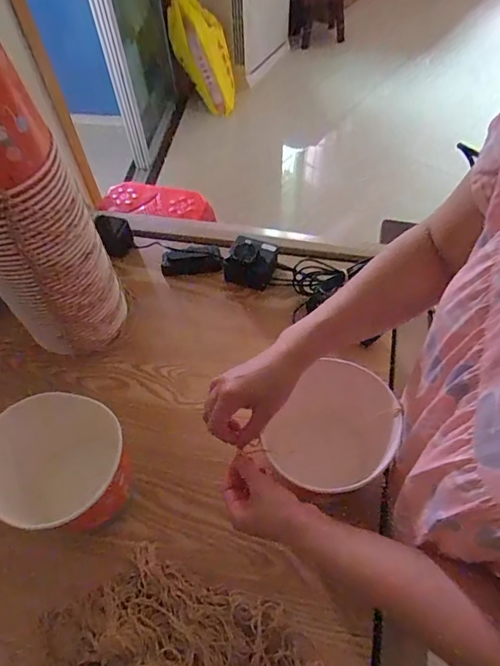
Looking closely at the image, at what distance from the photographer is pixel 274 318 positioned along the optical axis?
0.750 meters

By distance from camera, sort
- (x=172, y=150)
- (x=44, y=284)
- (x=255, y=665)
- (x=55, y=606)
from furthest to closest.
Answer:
(x=172, y=150), (x=44, y=284), (x=55, y=606), (x=255, y=665)

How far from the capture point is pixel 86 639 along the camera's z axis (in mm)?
447

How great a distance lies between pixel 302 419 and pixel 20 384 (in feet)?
1.441

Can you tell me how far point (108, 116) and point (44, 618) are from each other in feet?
8.080

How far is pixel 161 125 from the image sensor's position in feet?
8.188

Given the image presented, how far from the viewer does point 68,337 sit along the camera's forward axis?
0.659 metres

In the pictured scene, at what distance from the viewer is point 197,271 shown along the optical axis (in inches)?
31.75

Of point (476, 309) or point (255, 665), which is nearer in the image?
point (476, 309)

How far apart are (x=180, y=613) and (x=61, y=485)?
0.194 m

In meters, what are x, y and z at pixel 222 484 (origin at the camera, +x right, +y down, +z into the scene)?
(-0.039, 0.214, 0.593)

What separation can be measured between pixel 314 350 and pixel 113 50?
2162 millimetres

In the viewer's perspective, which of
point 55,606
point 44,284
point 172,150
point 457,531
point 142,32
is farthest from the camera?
point 172,150

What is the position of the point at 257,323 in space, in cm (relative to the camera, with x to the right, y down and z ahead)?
(1.2, -1.3, 74.9)

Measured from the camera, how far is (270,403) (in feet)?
1.542

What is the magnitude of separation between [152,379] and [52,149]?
33.0 cm

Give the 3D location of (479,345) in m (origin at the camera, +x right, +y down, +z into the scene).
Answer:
(0.167, 0.011, 0.327)

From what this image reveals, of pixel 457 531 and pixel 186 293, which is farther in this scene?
pixel 186 293

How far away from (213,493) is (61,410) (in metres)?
0.232

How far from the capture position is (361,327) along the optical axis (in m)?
0.468

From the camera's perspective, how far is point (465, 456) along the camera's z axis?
0.306 meters

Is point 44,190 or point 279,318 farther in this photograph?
point 279,318

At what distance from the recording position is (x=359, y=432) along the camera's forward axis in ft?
2.108
